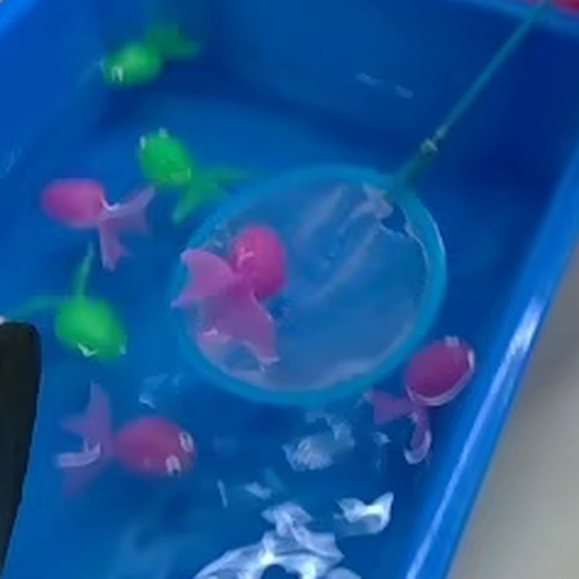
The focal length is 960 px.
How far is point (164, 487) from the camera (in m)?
0.264
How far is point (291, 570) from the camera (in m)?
0.251
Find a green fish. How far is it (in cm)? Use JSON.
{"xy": [135, 62], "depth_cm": 35.7}
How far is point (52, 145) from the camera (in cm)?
33.7
